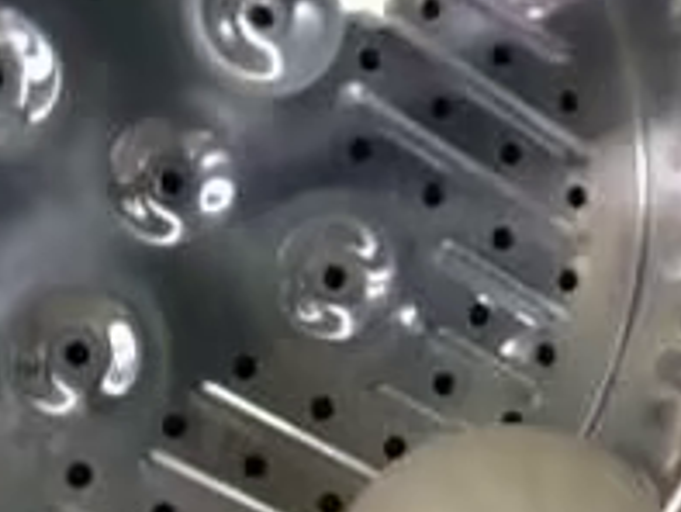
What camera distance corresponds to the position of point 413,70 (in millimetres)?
300

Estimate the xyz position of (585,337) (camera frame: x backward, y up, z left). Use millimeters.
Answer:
(-305, -22, -68)

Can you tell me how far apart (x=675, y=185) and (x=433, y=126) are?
0.07m

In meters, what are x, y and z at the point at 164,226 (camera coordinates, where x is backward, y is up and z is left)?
(-0.286, 0.007, 0.042)

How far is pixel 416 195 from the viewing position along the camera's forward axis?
0.30 metres

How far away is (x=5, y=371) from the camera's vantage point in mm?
276

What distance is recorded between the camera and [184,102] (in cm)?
28.7

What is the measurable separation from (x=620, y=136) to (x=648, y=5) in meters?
0.03

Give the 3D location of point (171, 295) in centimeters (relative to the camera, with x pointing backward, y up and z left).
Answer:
(-28.6, -1.0, 4.1)

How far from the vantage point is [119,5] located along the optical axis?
284 millimetres

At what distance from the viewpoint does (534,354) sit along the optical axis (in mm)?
305

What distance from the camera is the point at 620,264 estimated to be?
305 millimetres

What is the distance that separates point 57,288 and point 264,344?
2.04 inches

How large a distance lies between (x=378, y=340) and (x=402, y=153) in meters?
0.05

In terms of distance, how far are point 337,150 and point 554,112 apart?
0.06 m

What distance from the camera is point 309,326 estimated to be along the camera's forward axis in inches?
11.55

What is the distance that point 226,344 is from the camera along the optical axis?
0.29 m
